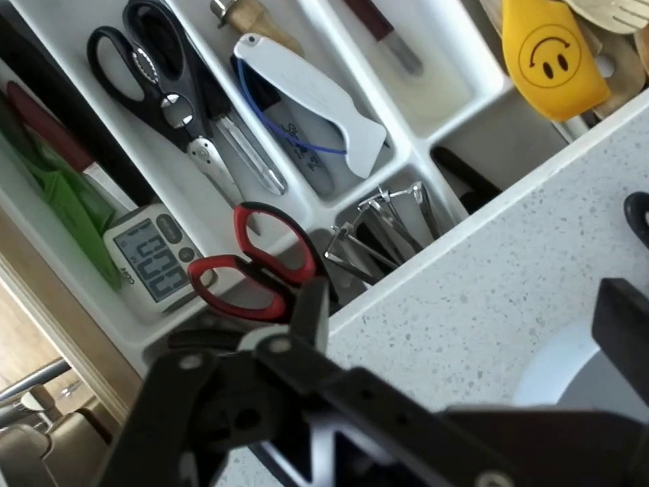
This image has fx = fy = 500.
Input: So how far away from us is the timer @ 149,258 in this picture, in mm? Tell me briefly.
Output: The distance from the camera to the timer @ 149,258 is 424 millimetres.
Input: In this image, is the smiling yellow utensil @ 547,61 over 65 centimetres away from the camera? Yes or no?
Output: no
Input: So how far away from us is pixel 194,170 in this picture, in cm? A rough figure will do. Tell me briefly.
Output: The z-distance from the camera to pixel 194,170 is 43 centimetres.
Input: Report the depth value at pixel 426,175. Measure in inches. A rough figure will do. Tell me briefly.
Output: In this image, the depth of pixel 426,175 is roughly 16 inches.
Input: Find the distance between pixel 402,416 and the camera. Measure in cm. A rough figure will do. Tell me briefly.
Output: Relative to the camera, pixel 402,416 sits at a depth of 8 centimetres.
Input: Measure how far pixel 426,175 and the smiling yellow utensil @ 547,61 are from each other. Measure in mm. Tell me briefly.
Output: The direct distance between pixel 426,175 and the smiling yellow utensil @ 547,61 works out to 131 millimetres.
